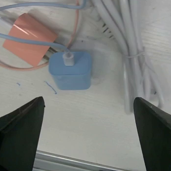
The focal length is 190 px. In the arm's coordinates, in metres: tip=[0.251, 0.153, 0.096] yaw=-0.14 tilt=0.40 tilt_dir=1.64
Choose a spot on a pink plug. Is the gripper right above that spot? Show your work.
Pink plug: pixel (32, 29)
Spot straight below the gripper: (95, 58)
Error right in the picture ≈ -0.062 m
Error up in the picture ≈ 0.040 m
Picture right, in the arm's axes = (cos(yaw), sin(yaw)) = (cos(-0.14), sin(-0.14)) = (0.990, -0.140)
Picture up, in the arm's axes = (-sin(yaw), cos(yaw)) = (0.140, 0.990)
Move = error right × picture right + error up × picture up = -0.062 × (0.990, -0.140) + 0.040 × (0.140, 0.990) = (-0.056, 0.048) m
New position = tip + move = (0.251, 0.153) + (-0.056, 0.048) = (0.195, 0.201) m
Length of the move = √((-0.056)² + 0.048²) = 0.074 m
Lined up (within 0.02 m)? 0.074 ≥ 0.02, so no
